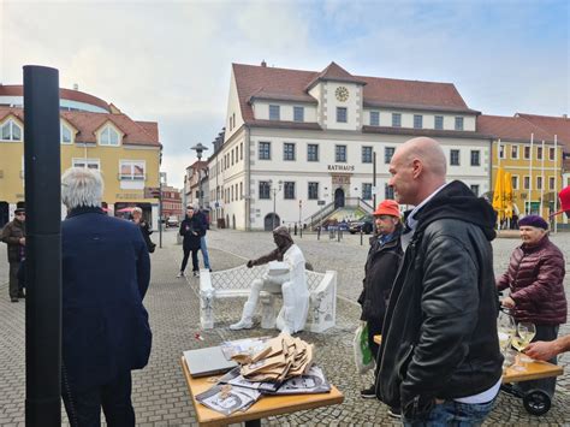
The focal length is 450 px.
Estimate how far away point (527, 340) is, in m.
3.484
